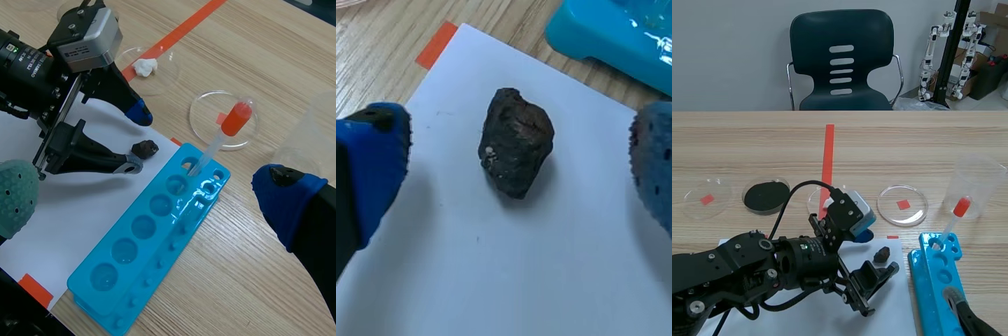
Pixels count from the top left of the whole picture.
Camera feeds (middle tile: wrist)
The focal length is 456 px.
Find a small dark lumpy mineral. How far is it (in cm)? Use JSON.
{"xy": [514, 141], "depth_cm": 11.4}
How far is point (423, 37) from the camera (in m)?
0.146
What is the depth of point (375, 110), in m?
0.111
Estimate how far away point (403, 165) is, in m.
0.118
